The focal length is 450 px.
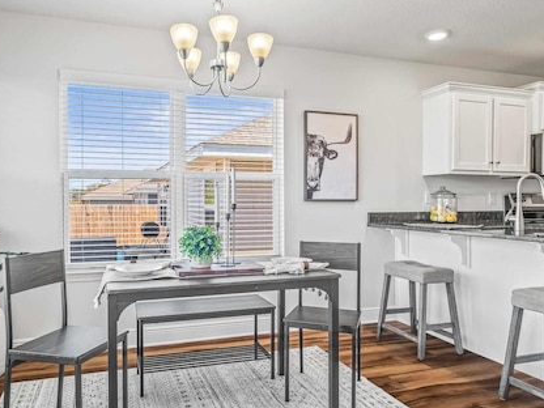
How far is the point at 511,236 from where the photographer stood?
3.09 m

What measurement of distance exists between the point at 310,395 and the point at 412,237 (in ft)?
6.60

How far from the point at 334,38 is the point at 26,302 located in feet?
10.6

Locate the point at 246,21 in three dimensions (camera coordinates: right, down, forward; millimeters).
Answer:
(-202, -1385, 3446)

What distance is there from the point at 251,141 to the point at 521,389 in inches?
101

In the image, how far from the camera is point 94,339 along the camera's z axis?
7.19ft

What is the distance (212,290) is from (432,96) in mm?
3305

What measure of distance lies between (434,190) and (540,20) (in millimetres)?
1705

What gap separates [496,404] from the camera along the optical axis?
2.68 meters

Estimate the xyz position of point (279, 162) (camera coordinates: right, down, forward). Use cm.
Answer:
(5, -36, 403)

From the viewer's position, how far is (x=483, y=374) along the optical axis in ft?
10.3

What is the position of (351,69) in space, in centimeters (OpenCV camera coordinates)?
(72, -125, 431)

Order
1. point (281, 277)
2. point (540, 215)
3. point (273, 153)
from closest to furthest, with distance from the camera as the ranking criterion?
point (281, 277) → point (273, 153) → point (540, 215)

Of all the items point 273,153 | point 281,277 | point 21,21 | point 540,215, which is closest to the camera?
point 281,277

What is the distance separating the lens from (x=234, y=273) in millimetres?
2300

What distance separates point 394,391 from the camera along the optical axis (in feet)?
9.25

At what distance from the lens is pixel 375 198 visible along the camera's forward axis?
4.43m

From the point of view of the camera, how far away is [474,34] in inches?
153

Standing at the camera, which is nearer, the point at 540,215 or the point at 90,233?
the point at 90,233

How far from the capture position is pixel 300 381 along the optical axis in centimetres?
289

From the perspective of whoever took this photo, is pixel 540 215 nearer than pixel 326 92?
No

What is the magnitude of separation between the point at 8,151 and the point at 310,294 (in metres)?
2.73

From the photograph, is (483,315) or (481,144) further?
(481,144)
